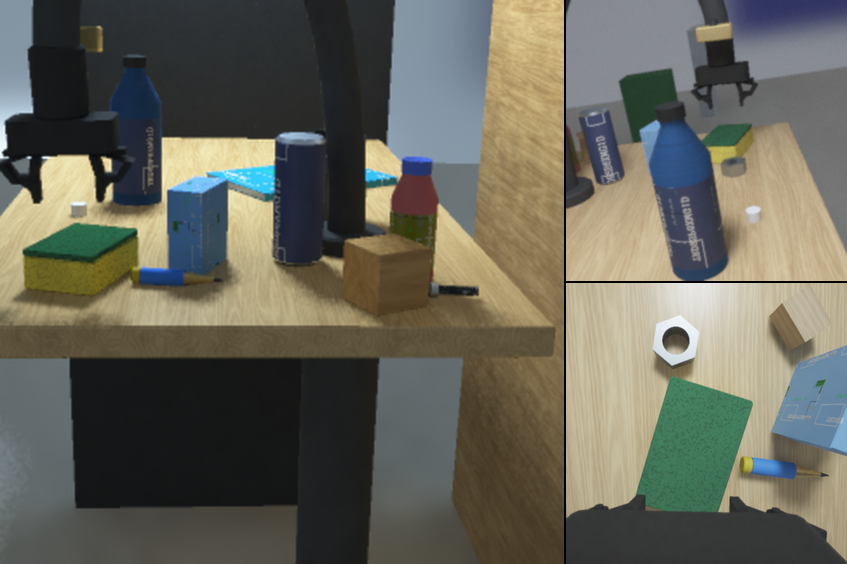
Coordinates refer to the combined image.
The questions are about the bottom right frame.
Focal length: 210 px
Does the TCP fall short of the block @ <800, 318> after 4 inches along its heading? True or false?
False.
How far does the hand need to go straight ahead to be even with the nut? [inches] No need to be exact.
It's 3 inches.
Lateral offset, tool tip to the block @ <800, 318>? [inches] No need to be exact.
Roughly 4 inches to the right.
How far do I shift left or right to line up with the marker? [inches] No need to be exact.
3 inches to the right to line up with the marker.
Am I, at my fingertips, closer than 4 inches to the box @ <833, 401>? True or false?
False.
